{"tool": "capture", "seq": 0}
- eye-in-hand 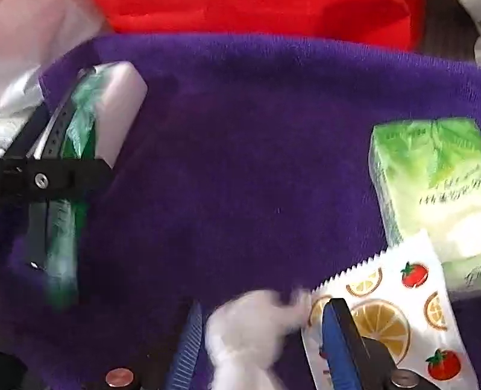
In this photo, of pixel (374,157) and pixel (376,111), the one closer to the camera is pixel (374,157).
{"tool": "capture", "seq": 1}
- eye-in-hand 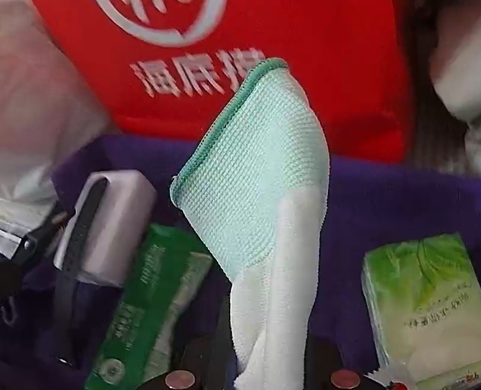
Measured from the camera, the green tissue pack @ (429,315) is 14.1 cm away.
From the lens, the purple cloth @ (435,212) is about 18.0 cm away.
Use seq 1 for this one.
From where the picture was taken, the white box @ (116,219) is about 23.9 cm away.
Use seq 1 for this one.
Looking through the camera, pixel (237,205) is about 12.0 cm away.
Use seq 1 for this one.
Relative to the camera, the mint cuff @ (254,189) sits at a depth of 11.5 cm.
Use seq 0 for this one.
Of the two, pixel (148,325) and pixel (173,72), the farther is pixel (173,72).
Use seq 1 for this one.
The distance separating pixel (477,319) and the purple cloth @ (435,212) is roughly 6.6 cm.
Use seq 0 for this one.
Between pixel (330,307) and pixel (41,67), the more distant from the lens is pixel (41,67).
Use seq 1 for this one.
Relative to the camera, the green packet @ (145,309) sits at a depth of 21.7 cm.
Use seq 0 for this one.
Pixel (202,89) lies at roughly 23.5 cm from the camera.
